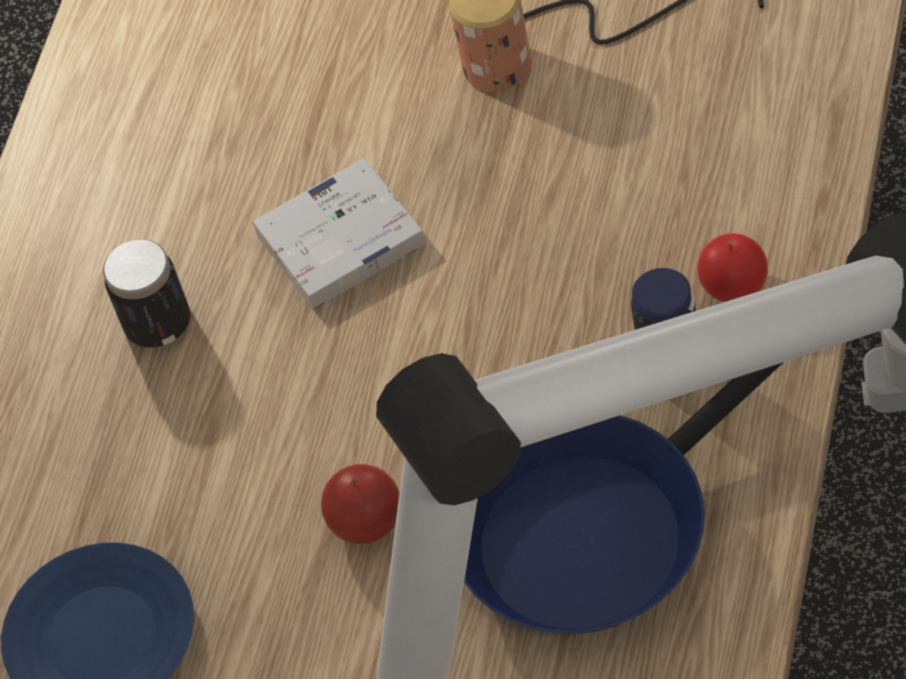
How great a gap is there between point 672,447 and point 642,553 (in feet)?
0.338

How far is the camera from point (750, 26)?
9.577ft

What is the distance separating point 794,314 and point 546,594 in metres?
0.545

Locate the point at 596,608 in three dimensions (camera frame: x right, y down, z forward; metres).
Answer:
(0.133, 0.248, 2.543)

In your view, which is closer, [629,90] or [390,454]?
[390,454]

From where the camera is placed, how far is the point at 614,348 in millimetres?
2058

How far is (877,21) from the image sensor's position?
2899 millimetres

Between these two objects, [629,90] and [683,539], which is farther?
[629,90]

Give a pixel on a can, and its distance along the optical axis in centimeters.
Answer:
[491, 42], 284.8 centimeters

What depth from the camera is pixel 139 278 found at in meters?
2.715

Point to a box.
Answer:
[339,233]

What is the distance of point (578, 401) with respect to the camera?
6.673ft

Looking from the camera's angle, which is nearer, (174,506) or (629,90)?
(174,506)

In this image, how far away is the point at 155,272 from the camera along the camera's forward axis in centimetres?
271.6

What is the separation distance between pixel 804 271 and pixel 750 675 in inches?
17.76

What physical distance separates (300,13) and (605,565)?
788mm

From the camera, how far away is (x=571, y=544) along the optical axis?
2.585 metres

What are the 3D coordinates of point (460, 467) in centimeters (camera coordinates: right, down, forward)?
(0.5, 9.2, 198.7)

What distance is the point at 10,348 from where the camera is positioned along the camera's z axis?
9.229 ft
